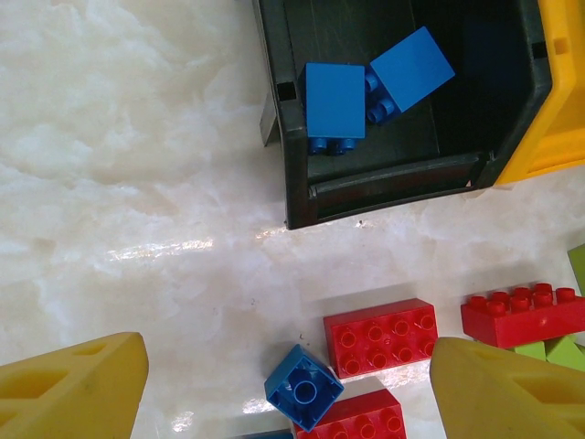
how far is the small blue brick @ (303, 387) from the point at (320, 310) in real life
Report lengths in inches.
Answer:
1.8
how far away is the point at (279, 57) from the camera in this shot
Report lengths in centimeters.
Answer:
13.8
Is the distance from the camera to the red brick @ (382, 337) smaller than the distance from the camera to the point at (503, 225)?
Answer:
Yes.
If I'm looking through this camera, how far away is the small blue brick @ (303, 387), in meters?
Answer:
0.206
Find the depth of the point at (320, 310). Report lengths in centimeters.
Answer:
22.2
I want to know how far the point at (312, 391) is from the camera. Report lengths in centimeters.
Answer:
20.0
